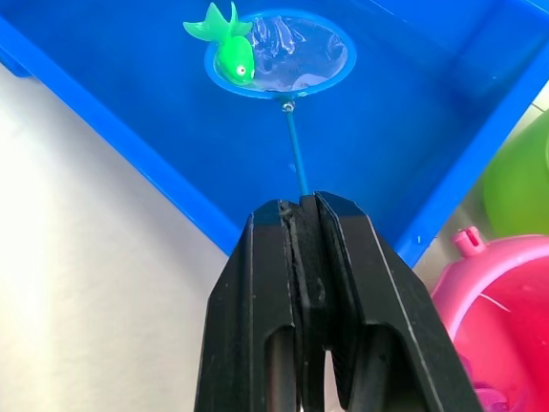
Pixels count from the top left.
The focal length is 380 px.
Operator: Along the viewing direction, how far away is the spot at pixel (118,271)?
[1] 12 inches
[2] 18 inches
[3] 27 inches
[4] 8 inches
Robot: 4
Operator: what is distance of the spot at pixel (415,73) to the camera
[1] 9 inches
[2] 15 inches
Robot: 1
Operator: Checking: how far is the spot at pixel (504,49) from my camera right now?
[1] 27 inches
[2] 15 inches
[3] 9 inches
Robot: 3
